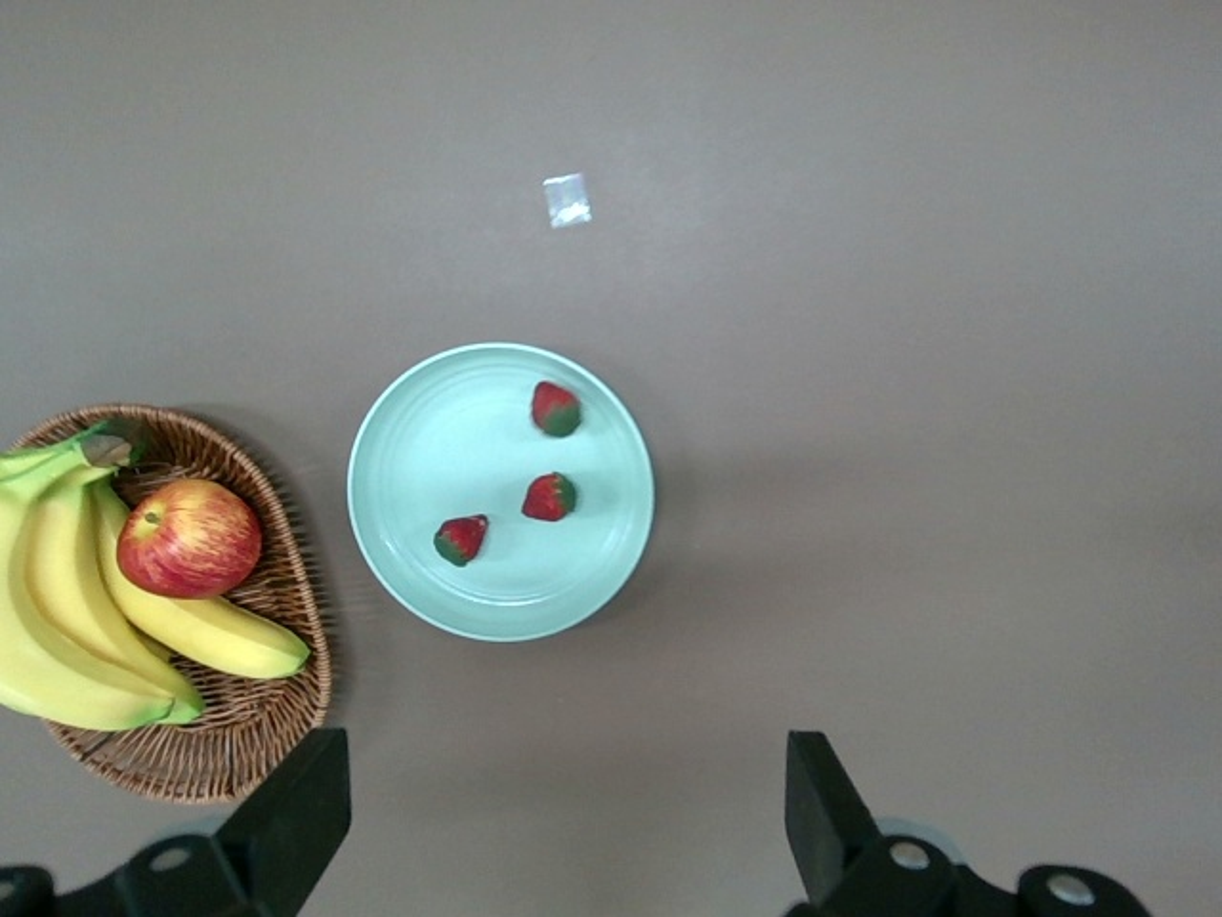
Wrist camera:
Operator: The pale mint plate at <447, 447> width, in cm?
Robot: Approximately 19.6 cm.
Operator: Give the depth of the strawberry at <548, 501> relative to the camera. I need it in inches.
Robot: Approximately 18.2 in.
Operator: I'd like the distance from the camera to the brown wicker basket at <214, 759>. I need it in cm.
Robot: Approximately 51.4 cm.
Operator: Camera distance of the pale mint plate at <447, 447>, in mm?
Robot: Approximately 488 mm.
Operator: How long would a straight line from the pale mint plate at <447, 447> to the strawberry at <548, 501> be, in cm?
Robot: Approximately 8.2 cm.
